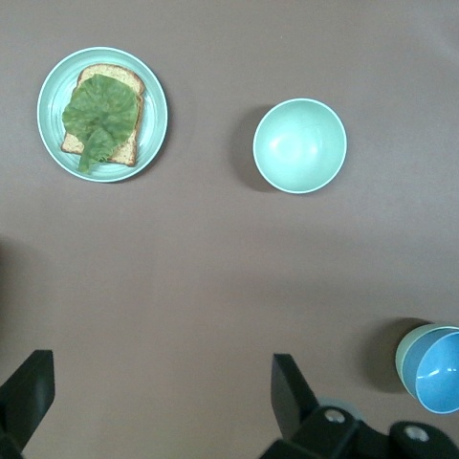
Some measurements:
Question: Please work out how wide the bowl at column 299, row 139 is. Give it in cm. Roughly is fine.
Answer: 13

